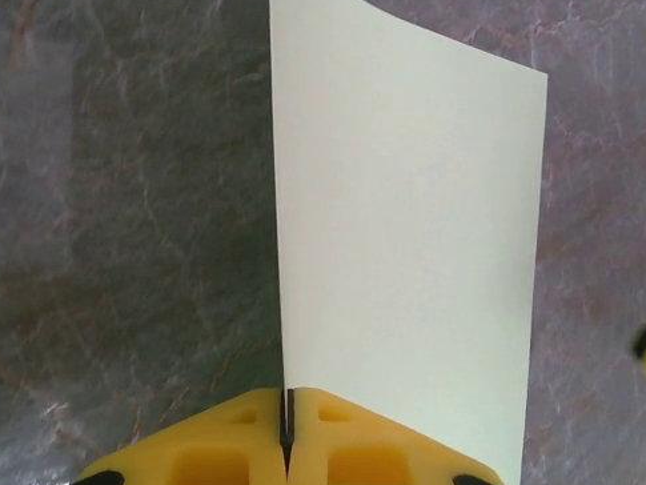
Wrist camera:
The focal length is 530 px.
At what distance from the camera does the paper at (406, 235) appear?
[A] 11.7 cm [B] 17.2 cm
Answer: [B]
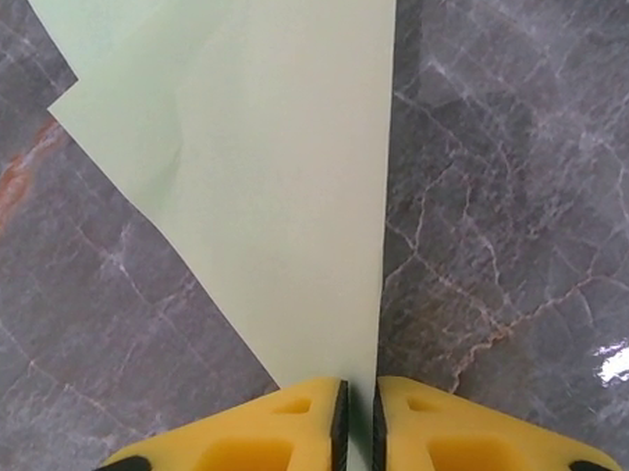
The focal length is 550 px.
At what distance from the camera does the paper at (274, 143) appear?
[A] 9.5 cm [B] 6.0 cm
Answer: [A]
